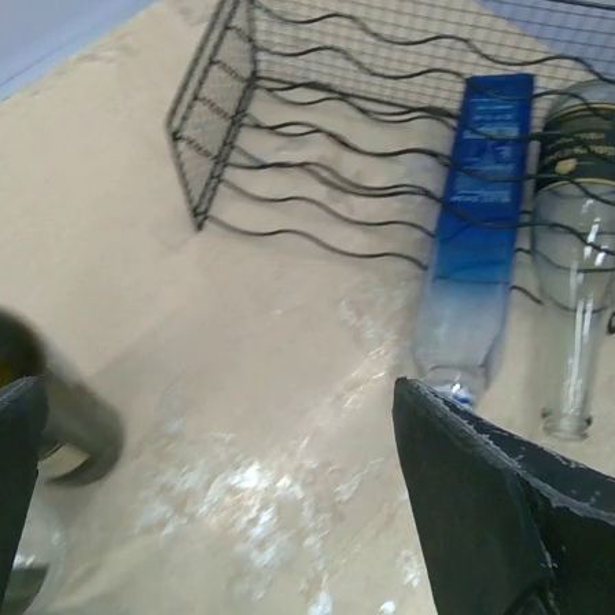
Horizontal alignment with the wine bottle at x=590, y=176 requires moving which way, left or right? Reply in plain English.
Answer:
Relative to the end effector, the wine bottle at x=590, y=176 falls on the right.
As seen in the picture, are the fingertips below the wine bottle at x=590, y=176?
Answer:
Yes.
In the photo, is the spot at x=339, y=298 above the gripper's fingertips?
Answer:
Yes.
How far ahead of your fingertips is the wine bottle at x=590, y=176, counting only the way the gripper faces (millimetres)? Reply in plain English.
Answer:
The gripper's remaining advance to be level with the wine bottle at x=590, y=176 is 285 millimeters.
